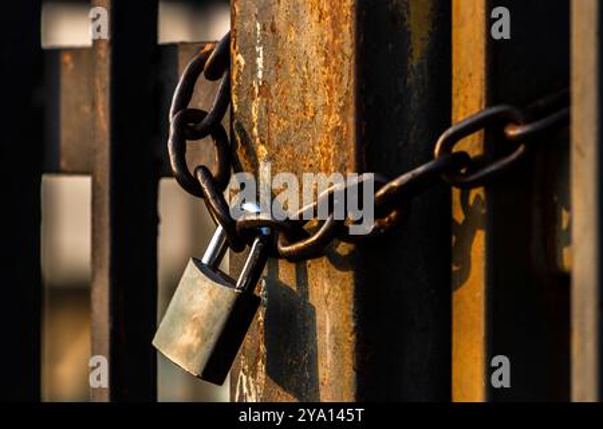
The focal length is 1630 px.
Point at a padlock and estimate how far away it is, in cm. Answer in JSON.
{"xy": [212, 311], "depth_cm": 73.2}
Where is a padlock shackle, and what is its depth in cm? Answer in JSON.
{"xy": [253, 264], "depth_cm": 72.3}
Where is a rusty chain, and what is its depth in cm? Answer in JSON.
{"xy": [385, 191], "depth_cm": 68.2}
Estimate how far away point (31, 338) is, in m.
0.90
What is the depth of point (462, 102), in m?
0.69
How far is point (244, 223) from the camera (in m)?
0.72
